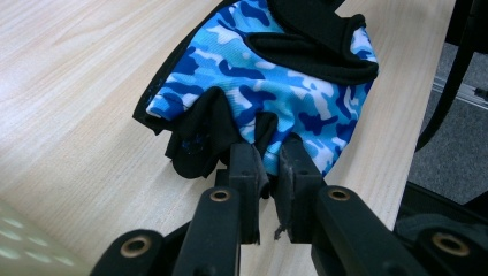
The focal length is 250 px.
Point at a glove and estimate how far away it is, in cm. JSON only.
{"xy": [266, 76], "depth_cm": 9.6}
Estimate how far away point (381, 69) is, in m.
0.191
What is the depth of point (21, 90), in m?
0.166
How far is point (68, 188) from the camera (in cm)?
13.7
